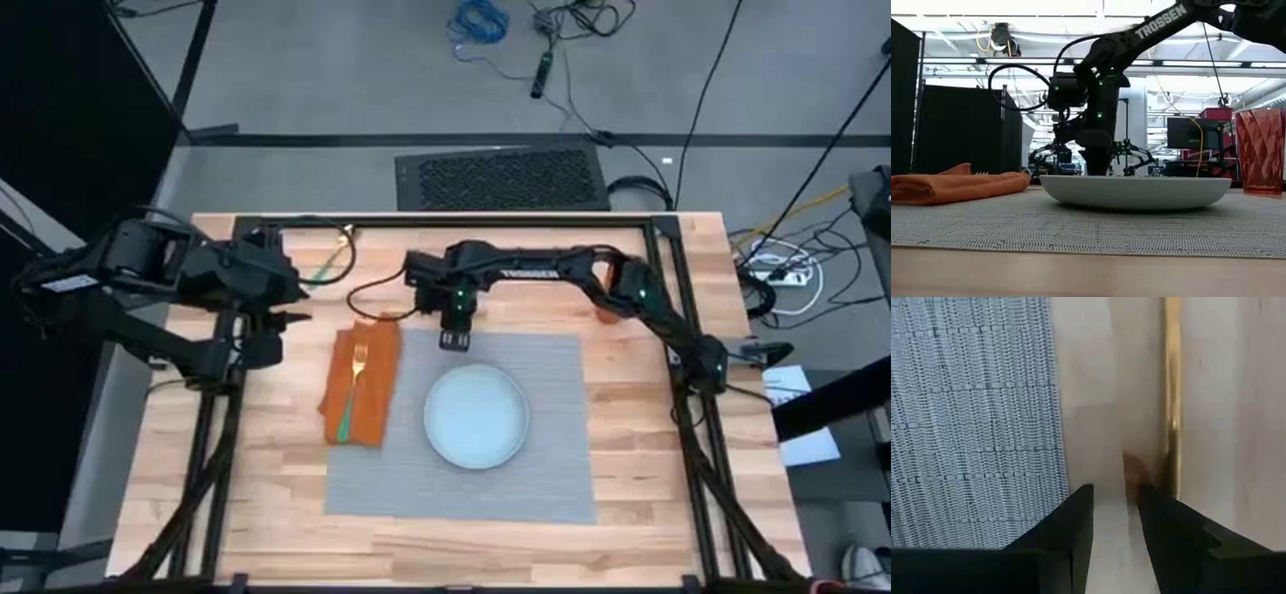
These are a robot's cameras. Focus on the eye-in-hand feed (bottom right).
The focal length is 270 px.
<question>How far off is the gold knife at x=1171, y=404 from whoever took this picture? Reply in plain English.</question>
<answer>The camera is separated from the gold knife at x=1171, y=404 by 10.0 cm.</answer>
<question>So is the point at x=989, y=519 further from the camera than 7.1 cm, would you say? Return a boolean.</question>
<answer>true</answer>
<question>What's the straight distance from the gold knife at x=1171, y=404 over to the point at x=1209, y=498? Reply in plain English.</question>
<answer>A string stretched from the gold knife at x=1171, y=404 to the point at x=1209, y=498 would measure 4.2 cm.</answer>
